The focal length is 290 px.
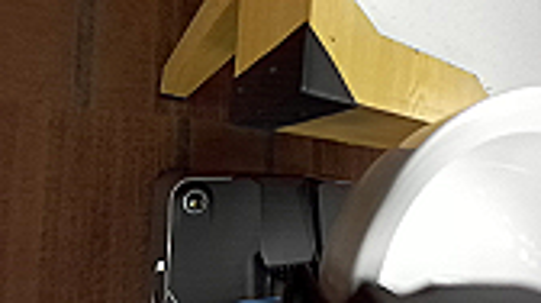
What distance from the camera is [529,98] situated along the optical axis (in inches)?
4.78

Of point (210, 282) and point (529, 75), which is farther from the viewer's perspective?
point (210, 282)

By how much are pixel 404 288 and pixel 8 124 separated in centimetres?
98.6

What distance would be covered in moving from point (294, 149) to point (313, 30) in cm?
95.3

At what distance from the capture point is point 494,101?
0.121 meters

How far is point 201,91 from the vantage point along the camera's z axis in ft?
3.261

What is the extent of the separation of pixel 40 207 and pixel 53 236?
0.280ft

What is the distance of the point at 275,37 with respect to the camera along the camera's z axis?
0.811 feet

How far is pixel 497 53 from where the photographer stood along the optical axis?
1.216ft

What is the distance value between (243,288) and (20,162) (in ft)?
2.195

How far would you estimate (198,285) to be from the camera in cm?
64.7

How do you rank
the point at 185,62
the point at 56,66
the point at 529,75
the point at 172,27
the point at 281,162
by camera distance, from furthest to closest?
the point at 281,162, the point at 172,27, the point at 56,66, the point at 185,62, the point at 529,75

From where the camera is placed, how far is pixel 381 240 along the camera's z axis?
11.5 cm

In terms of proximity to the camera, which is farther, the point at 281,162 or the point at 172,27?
the point at 281,162

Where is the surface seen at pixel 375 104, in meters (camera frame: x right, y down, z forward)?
(0.083, -0.037, 0.232)

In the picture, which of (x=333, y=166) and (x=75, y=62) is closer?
(x=75, y=62)

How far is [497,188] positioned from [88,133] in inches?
37.09

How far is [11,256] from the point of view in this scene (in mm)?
749

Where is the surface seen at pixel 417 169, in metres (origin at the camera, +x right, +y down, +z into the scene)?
(0.059, 0.007, 0.118)

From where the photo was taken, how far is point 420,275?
5.70 inches

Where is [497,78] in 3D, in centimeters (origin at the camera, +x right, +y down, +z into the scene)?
(28.4, -9.1, 36.5)

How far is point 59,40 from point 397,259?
101.4 cm

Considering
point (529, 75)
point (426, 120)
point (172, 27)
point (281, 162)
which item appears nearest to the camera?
point (426, 120)
